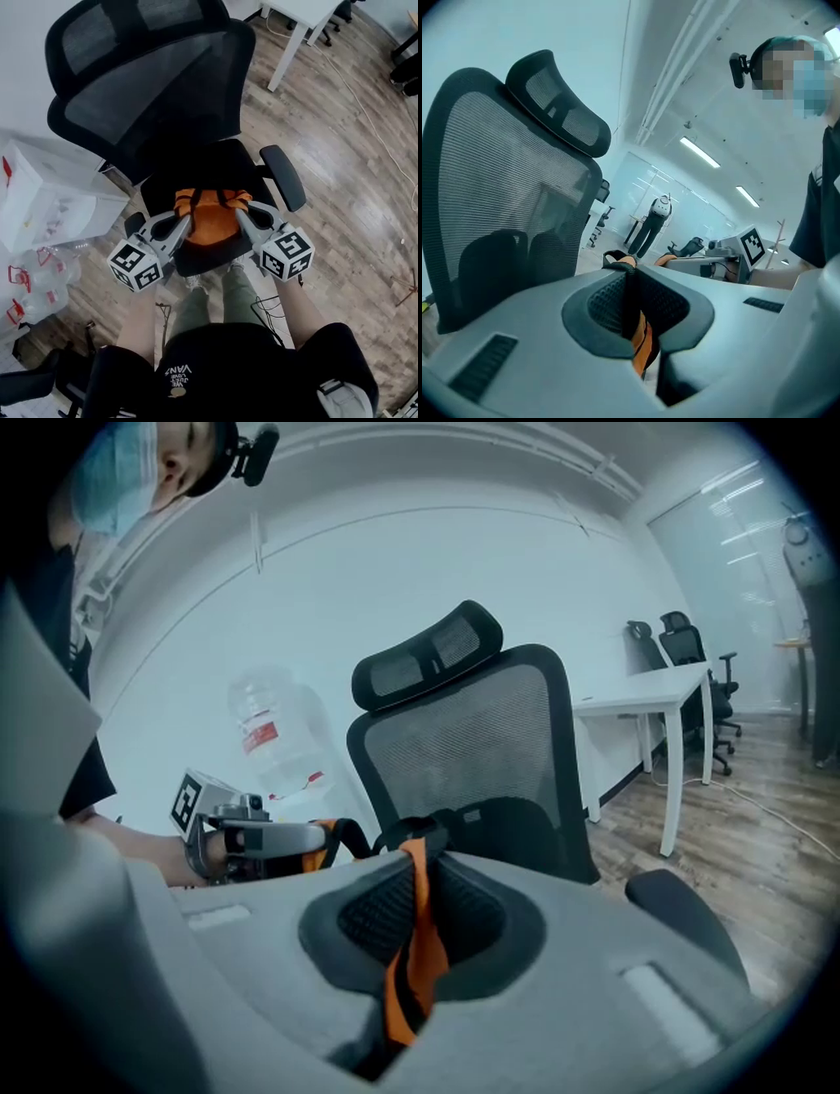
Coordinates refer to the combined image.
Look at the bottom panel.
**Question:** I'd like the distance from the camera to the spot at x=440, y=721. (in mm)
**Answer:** 442 millimeters

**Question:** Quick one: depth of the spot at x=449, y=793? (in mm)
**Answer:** 429 millimeters

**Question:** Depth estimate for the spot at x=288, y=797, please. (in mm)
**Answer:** 629 millimeters

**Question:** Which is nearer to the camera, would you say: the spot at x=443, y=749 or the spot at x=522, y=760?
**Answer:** the spot at x=522, y=760

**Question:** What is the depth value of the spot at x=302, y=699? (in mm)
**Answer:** 766 millimeters

